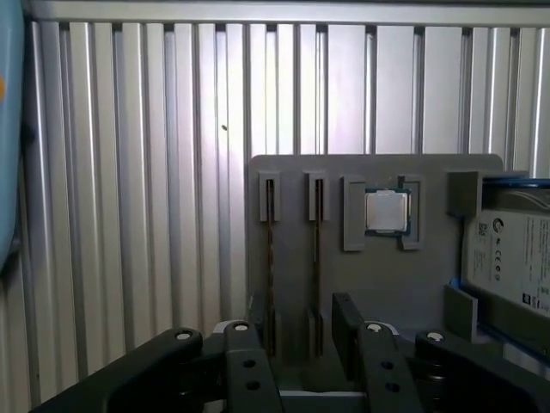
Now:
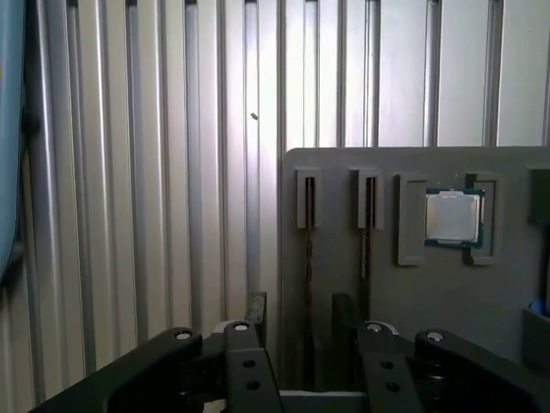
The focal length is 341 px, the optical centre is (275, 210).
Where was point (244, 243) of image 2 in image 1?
[216, 235]
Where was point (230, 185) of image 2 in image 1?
[204, 186]
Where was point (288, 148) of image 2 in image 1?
[253, 155]
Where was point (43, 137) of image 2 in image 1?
[37, 143]
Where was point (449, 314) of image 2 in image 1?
[386, 291]
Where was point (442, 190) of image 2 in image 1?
[378, 189]
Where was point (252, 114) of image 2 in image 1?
[222, 125]
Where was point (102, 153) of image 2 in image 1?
[91, 158]
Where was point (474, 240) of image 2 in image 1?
[404, 230]
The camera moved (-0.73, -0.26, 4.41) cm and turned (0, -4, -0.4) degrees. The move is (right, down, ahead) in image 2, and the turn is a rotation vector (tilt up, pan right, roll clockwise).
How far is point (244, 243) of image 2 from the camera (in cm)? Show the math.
Match in image 1: (216, 235)
Lens distortion: small
Without the rotation = (216, 235) rotated by (0, 4, 0.4) degrees = (240, 234)
Disparity in y = 234 - 243 = -9 px, too small to triangulate
Depth ≈ 23.5 cm
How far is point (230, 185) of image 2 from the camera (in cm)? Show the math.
Match in image 1: (204, 186)
Lens distortion: small
Without the rotation = (204, 186) rotated by (0, 4, 0.4) degrees = (229, 186)
Disparity in x = 229 - 230 = -1 px, too small to triangulate
Depth ≈ 23.2 cm
